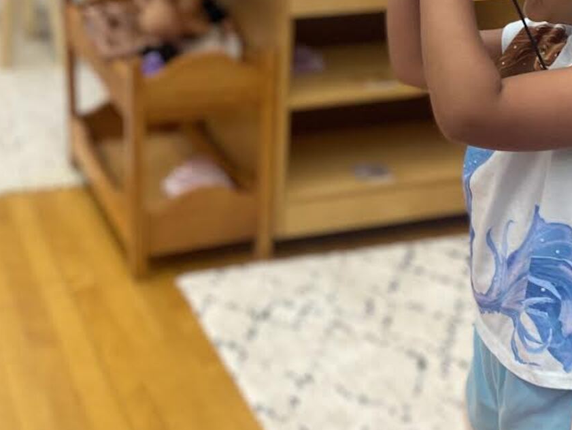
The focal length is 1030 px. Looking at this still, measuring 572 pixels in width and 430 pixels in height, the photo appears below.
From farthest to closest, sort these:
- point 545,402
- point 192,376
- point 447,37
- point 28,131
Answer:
point 28,131 → point 192,376 → point 545,402 → point 447,37

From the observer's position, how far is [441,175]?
2.43m

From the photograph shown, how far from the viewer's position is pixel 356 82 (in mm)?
2323

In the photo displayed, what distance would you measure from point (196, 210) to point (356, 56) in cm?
58

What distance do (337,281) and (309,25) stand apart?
2.20 feet

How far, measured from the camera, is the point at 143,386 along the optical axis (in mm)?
1908

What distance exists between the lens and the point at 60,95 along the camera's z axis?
320 cm

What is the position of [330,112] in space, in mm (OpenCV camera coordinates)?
(114, -266, 2668)

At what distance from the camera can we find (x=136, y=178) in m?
2.13

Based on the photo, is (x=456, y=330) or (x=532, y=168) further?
(x=456, y=330)

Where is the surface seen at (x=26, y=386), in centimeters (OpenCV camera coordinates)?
(-47, 31, 189)

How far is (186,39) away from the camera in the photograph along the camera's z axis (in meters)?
2.25

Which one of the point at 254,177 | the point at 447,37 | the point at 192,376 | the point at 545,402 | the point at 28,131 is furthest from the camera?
the point at 28,131

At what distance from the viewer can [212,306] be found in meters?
2.14

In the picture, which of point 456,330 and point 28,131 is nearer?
point 456,330

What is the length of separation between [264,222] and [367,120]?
1.81 ft

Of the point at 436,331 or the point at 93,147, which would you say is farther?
the point at 93,147

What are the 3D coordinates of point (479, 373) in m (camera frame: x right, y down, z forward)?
(0.21, 0.17, 1.15)

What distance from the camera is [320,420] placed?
1.83 meters

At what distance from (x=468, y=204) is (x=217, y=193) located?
121 cm

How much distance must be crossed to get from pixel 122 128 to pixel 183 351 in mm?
860

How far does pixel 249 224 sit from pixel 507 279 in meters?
1.32

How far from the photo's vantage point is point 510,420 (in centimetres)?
106
